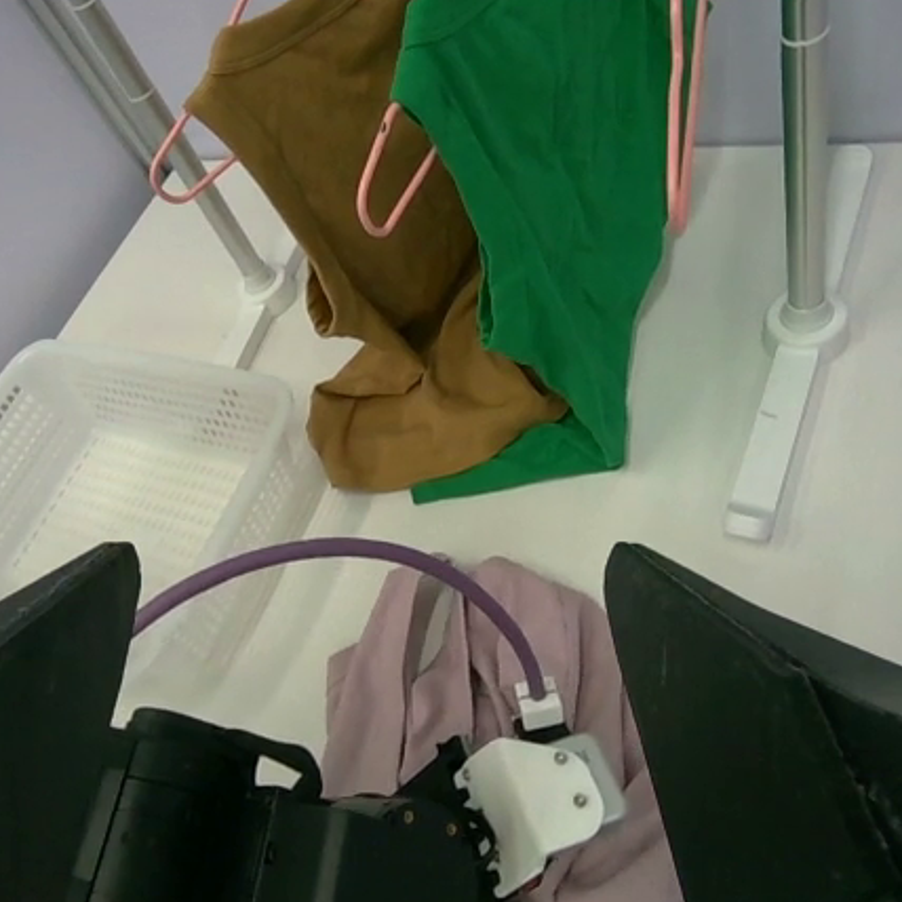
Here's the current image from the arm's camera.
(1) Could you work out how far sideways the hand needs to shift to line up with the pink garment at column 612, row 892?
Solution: right by 5.1 inches
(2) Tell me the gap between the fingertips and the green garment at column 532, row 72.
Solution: around 15.8 inches
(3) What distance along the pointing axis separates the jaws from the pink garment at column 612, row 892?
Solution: around 0.9 inches
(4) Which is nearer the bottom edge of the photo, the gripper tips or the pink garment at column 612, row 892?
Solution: the pink garment at column 612, row 892
